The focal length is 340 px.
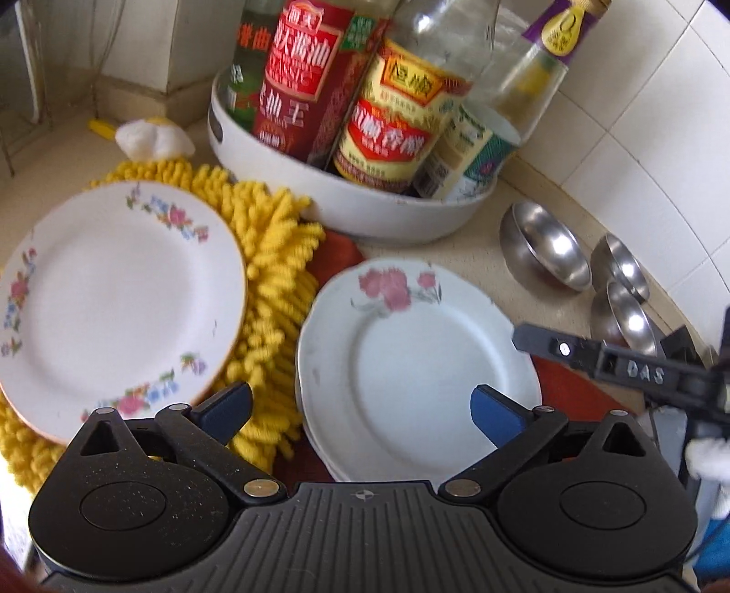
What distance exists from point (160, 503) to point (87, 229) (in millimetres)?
200

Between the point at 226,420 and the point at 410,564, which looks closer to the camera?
the point at 410,564

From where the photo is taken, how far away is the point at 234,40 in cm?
25.9

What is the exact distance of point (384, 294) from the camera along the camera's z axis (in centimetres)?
22.9

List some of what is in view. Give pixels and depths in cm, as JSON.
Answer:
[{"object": "yellow chenille mat", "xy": [278, 269], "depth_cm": 18.8}, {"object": "round white tray", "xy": [320, 201], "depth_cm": 22.1}, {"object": "red-labelled soy bottle", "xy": [304, 78], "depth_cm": 16.1}]

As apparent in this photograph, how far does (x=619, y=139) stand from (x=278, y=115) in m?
0.441

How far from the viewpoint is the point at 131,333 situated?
150mm

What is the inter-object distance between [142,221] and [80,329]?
0.080 m

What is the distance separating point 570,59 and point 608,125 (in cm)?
26.0

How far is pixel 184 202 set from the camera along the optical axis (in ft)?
0.630

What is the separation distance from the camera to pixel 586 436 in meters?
0.079

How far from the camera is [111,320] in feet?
0.488

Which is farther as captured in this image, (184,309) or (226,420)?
(184,309)

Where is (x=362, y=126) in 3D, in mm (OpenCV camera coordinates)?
(-1, -111, 194)

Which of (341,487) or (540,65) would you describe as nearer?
(341,487)

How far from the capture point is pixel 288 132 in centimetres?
19.5

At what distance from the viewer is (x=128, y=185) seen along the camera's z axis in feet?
0.594

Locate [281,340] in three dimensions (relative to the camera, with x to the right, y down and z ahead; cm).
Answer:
(-4.2, 1.8, 16.9)
